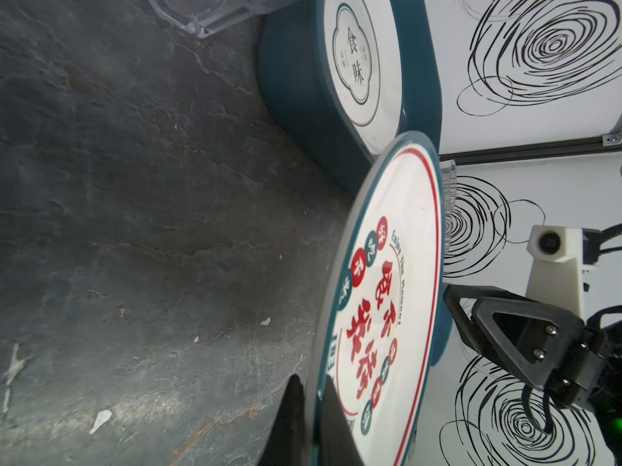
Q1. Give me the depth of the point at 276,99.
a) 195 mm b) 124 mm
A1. a

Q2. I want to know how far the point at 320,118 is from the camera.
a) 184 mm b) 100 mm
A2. a

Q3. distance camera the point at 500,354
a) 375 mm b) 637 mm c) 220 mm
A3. c

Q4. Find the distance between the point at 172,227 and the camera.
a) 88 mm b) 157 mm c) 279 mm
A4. b

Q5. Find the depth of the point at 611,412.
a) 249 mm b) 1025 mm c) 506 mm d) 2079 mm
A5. a

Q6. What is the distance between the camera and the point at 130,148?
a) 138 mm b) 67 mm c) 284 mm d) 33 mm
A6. a

